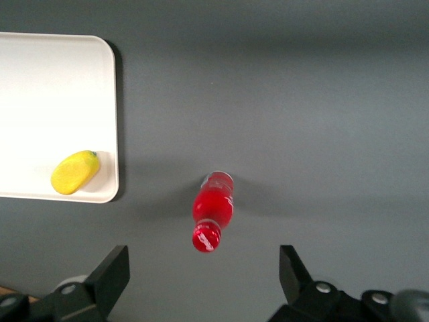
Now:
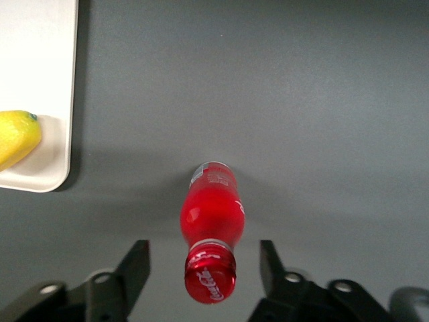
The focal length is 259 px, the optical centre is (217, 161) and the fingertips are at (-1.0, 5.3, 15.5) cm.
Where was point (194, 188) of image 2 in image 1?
[201, 191]
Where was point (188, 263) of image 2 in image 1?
[194, 231]
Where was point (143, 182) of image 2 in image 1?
[168, 189]
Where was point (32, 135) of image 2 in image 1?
[94, 165]
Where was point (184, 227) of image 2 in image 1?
[193, 213]
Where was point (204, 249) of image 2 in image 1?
[201, 224]
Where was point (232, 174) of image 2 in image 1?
[230, 180]
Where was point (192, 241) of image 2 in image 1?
[197, 220]
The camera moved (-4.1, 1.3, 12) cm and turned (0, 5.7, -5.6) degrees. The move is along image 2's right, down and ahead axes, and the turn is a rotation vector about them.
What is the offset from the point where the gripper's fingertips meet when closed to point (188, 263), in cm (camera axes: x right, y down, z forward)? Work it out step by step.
In image 1: (194, 231)
Lens distortion: small
Corrected for the turn = (194, 231) rotated by (0, -5.7, 5.6) degrees = (161, 228)
Disparity in y = 228 - 263 = -35 px
Pixels from centre = 228 - 161 = 67 px
Depth = (focal length * move down - pixels from centre * move ahead) / disparity = (259 * 1.3 - 67 * 12) / (-35) = (336.7 - 804) / (-35) = -467.3 / (-35) = 13.4 cm
Right of the camera = (x - centre x) * depth / focal length = (188 - 217) * 13.4 / 259 = -1.5 cm
Down from the camera = (y - centre y) * depth / focal length = (263 - 161) * 13.4 / 259 = 5.3 cm
Offset = (right, down, depth) - fingertips = (-1.5, 5.3, 13.4) - (-1.0, 5.3, 15.5) = (-0.5, 0.0, -2.1) cm
Between the fingers? yes
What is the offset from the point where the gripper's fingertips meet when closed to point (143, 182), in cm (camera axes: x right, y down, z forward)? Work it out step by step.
In image 1: (168, 189)
Lens distortion: small
Corrected for the turn = (168, 189) rotated by (0, -5.7, 5.6) degrees = (138, 183)
Disparity in x = 138 - 143 = -5 px, too small to triangulate
Estimated depth ≈ 30.7 cm
Right of the camera = (x - centre x) * depth / focal length = (143 - 217) * 30.7 / 259 = -8.8 cm
Down from the camera = (y - centre y) * depth / focal length = (182 - 161) * 30.7 / 259 = 2.5 cm
Offset = (right, down, depth) - fingertips = (-8.8, 2.5, 30.7) - (-1.0, 5.3, 15.5) = (-7.8, -2.8, 15.2) cm
Between the fingers? no
